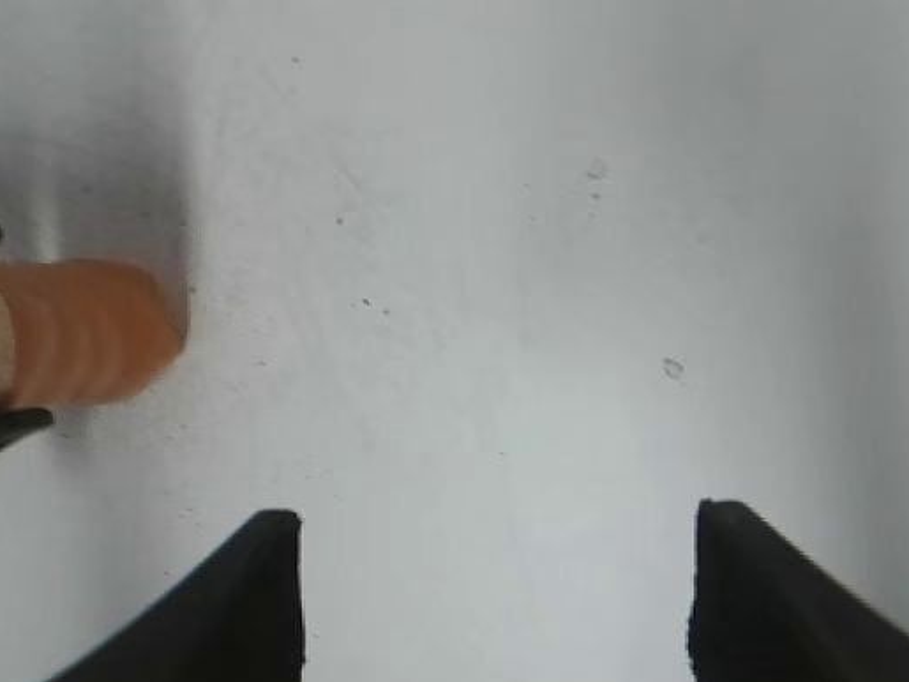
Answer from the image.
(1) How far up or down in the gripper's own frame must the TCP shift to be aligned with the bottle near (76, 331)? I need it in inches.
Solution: 1.3 down
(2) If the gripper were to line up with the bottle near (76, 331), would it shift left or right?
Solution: left
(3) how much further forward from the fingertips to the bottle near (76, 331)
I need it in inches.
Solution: 7.5
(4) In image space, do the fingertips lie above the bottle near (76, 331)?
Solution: no
